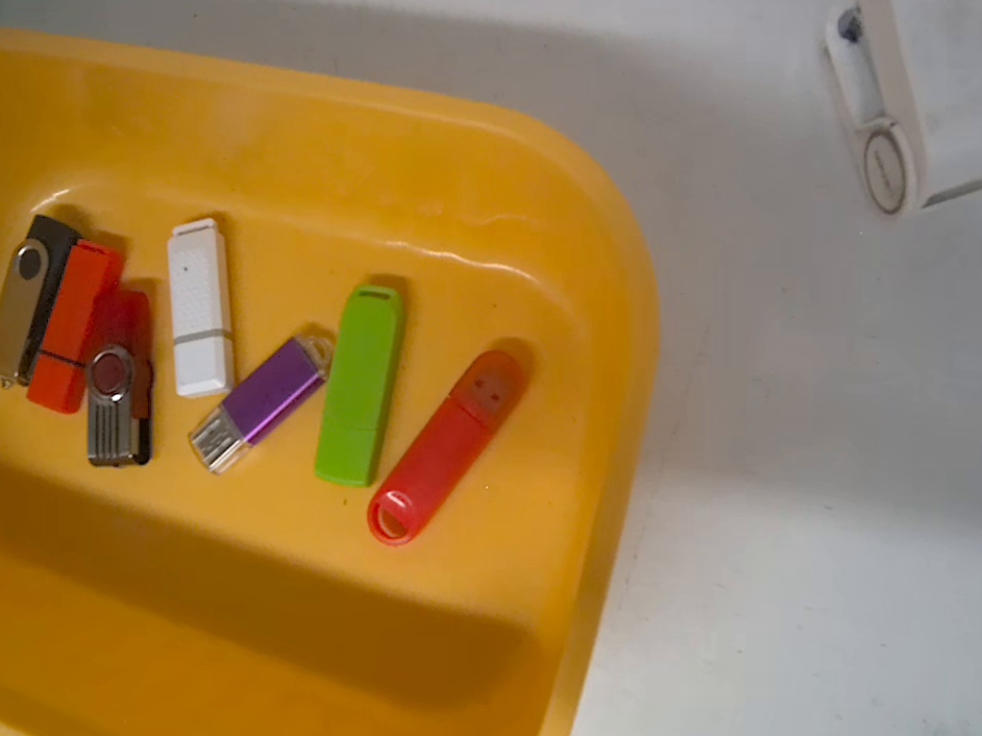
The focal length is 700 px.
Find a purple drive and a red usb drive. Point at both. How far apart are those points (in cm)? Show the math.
Purple drive: at (290, 372), depth ≈ 22.0 cm
Red usb drive: at (463, 424), depth ≈ 20.5 cm
Difference in the image plane ≈ 5.6 cm
Depth difference = 22.0 - 20.5 = 1.5 cm
Total distance = sqrt(difference in the image plane^2 + depth difference^2) = sqrt(5.6^2 + 1.5^2) = 5.8 cm
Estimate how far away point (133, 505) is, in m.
0.235
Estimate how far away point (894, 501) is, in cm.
18.7
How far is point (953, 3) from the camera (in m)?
0.164
